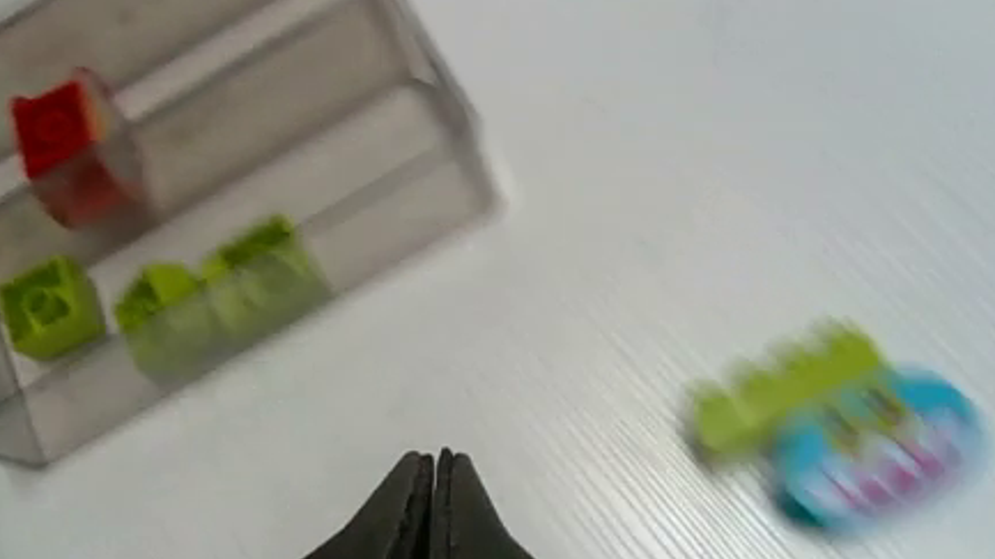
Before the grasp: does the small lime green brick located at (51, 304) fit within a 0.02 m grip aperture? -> no
